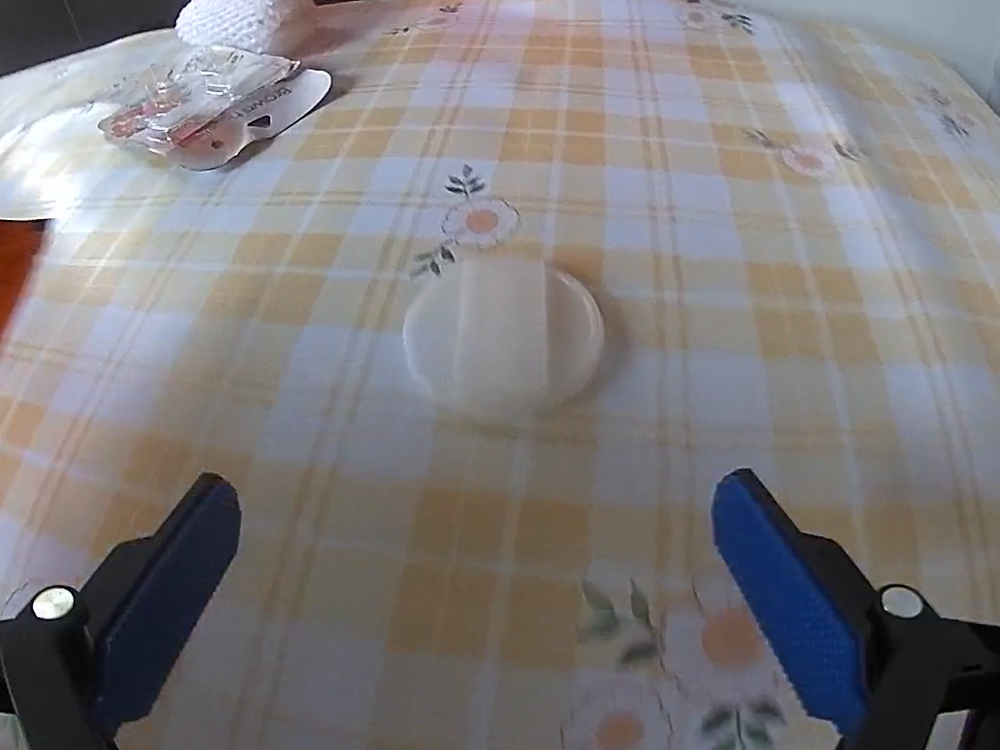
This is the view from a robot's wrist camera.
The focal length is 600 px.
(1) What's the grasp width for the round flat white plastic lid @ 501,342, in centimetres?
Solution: 6.9 centimetres
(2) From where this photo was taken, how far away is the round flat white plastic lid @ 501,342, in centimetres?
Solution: 19.9 centimetres
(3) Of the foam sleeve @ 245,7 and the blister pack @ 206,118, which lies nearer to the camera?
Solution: the blister pack
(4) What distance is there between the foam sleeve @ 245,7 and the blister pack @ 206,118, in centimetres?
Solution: 11.6 centimetres
